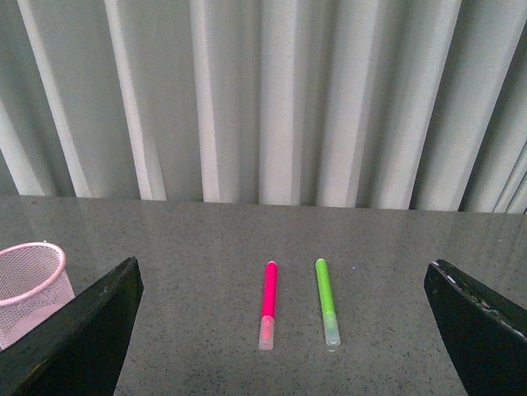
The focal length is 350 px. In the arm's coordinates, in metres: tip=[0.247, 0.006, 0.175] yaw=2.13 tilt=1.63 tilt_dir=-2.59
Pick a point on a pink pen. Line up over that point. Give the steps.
Pink pen: at (269, 302)
Going straight down, the gripper lands: below the image
Offset right in the image ≈ 0.011 m
Offset up in the image ≈ 0.241 m
Image right, in the arm's axes = (cos(yaw), sin(yaw)) = (cos(2.13), sin(2.13)) = (-0.531, 0.848)
Image up, in the arm's axes = (-sin(yaw), cos(yaw)) = (-0.848, -0.531)
Move = offset right × image right + offset up × image up = 0.011 × (-0.531, 0.848) + 0.241 × (-0.848, -0.531) = (-0.210, -0.119) m
New position = tip + move = (0.247, 0.006) + (-0.210, -0.119) = (0.037, -0.113) m
Distance to move = √((-0.210)² + (-0.119)²) = 0.241 m
Lined up to begin with (within 0.02 m)? 0.241 ≥ 0.02, so no
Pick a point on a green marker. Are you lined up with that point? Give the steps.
Green marker: at (326, 311)
Going straight down, the gripper lands: below the image
Offset right in the image ≈ 0.079 m
Offset up in the image ≈ 0.229 m
Image right, in the arm's axes = (cos(yaw), sin(yaw)) = (cos(2.13), sin(2.13)) = (-0.531, 0.848)
Image up, in the arm's axes = (-sin(yaw), cos(yaw)) = (-0.848, -0.531)
Move = offset right × image right + offset up × image up = 0.079 × (-0.531, 0.848) + 0.229 × (-0.848, -0.531) = (-0.236, -0.055) m
New position = tip + move = (0.247, 0.006) + (-0.236, -0.055) = (0.011, -0.049) m
Distance to move = √((-0.236)² + (-0.055)²) = 0.242 m
Lined up (within 0.02 m)? 0.242 ≥ 0.02, so no
